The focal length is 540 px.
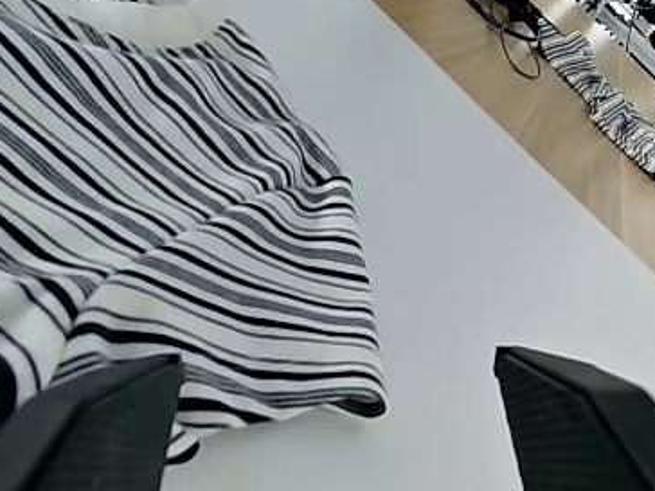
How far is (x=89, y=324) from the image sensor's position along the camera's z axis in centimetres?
12.7

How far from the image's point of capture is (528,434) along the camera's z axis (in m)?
0.084

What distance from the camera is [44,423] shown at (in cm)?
6.6

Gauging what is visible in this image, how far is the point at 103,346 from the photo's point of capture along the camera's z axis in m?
0.126

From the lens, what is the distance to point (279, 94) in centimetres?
25.4

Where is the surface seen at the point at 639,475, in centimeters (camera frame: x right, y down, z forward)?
(3.4, 2.5, 5.6)

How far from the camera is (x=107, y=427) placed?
2.87 inches

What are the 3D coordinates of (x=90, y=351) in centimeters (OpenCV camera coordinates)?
(-5.2, 2.4, 12.3)

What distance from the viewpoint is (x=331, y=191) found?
22.8 cm

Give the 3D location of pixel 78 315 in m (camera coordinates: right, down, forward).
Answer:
(-0.056, 0.016, 0.126)

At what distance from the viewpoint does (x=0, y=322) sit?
114 millimetres

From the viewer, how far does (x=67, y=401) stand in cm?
7.0
